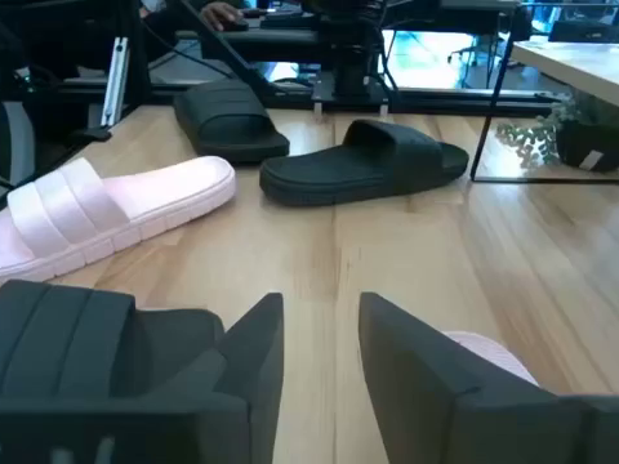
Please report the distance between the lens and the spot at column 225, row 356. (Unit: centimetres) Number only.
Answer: 6.8
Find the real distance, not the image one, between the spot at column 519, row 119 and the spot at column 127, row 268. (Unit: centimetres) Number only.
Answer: 64.9
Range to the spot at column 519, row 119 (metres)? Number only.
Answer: 0.699
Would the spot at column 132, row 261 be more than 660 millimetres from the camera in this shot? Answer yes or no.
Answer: no
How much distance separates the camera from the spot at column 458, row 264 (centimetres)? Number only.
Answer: 35.4
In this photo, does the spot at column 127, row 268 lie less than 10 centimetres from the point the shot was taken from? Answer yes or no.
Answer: no
